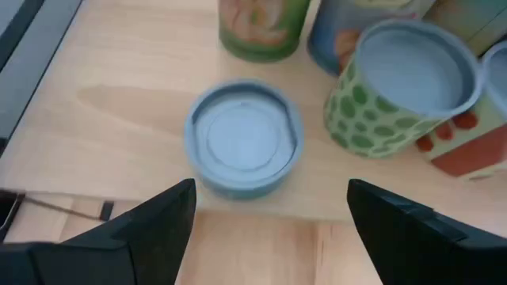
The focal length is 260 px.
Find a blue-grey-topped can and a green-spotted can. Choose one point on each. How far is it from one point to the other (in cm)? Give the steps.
Blue-grey-topped can: pixel (243, 127), depth ~ 14.4 cm
Green-spotted can: pixel (409, 84), depth ~ 13.7 cm
Difference in the image plane ~ 9.2 cm
Depth difference = 14.4 - 13.7 = 0.7 cm
Straight-line distance = sqrt(difference in the image plane**2 + depth difference**2) = sqrt(9.2**2 + 0.7**2) = 9.2 cm
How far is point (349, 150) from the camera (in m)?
0.173
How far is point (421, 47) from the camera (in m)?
0.148
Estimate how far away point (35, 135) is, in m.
0.168
